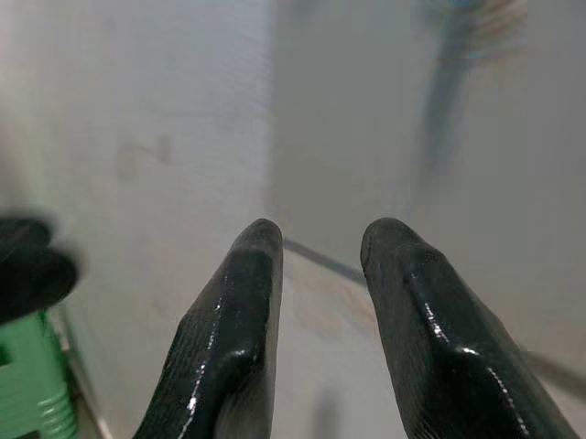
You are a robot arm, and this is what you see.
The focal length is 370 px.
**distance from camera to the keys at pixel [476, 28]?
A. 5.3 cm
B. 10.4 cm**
B. 10.4 cm

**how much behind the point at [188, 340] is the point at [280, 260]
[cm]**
2.4 cm

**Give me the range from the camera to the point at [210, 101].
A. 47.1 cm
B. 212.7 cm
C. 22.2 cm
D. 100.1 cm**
C. 22.2 cm

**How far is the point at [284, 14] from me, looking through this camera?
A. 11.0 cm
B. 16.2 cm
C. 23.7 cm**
B. 16.2 cm

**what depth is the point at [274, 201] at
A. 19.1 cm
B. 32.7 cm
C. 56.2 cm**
A. 19.1 cm

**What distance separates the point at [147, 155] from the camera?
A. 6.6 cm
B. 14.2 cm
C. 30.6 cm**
C. 30.6 cm

